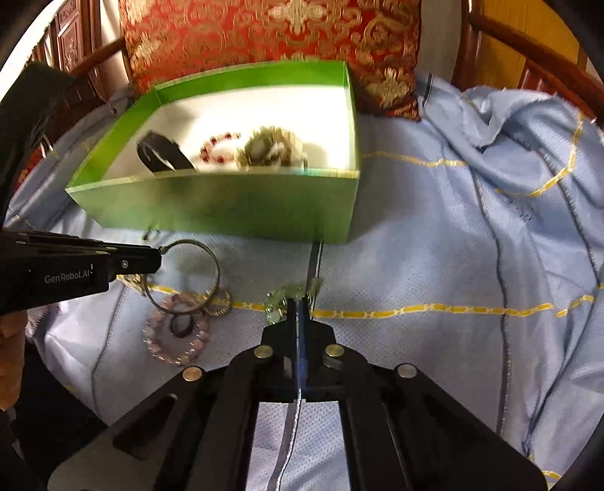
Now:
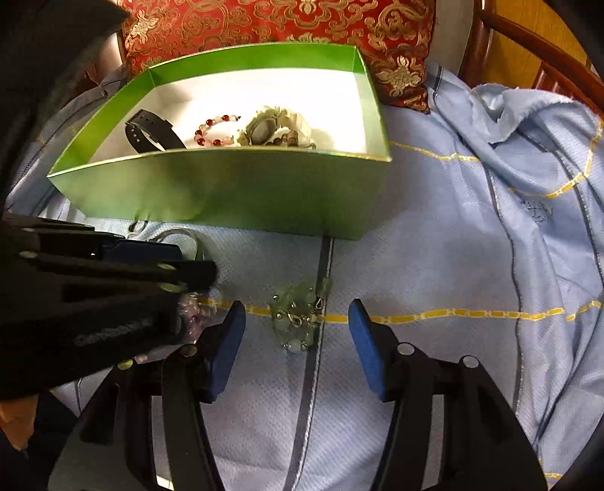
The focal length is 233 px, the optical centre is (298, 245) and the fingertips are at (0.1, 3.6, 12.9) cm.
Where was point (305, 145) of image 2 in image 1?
[297, 161]
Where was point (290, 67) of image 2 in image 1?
[285, 85]
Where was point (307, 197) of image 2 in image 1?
[297, 210]
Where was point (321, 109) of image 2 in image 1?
[315, 124]
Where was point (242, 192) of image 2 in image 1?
[242, 207]
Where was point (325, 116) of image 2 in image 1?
[318, 130]
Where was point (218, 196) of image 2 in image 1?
[221, 210]
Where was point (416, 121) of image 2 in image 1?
[406, 129]
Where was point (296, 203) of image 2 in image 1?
[288, 215]
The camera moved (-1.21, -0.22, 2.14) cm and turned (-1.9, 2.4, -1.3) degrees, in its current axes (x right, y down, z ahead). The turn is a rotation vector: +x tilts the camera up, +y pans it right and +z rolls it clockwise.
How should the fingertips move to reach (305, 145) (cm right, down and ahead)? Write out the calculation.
Same point in image 1: (297, 161)
Lens distortion: small
With the camera's turn undone = (297, 161) rotated by (1.9, -2.4, 1.3) degrees = (289, 152)
Shift in x = 289 - 305 = -16 px
Pixels from centre = 289 - 298 = -9 px
Depth = (focal length * move right - pixels from centre * move ahead) / shift = (233 * (-1.21) - (-9) * 2.14) / (-16) = (-281.93 - (-19.26)) / (-16) = -262.67 / (-16) = 16.4 cm
Right of the camera: about 0.5 cm
Down from the camera: about -7.6 cm
From the fingertips = (right, down, depth) - fingertips = (0.5, -7.6, 16.4) - (0.1, 3.6, 12.9) = (0.4, -11.2, 3.5) cm
Between the fingers? no
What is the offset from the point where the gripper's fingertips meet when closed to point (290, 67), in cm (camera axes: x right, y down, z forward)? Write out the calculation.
Same point in image 1: (285, 85)
Lens distortion: too large to triangulate
Estimated depth: about 21.2 cm
Right of the camera: about -0.9 cm
Down from the camera: about -20.7 cm
From the fingertips = (right, down, depth) - fingertips = (-0.9, -20.7, 21.2) - (0.1, 3.6, 12.9) = (-1.0, -24.3, 8.3) cm
Between the fingers? no
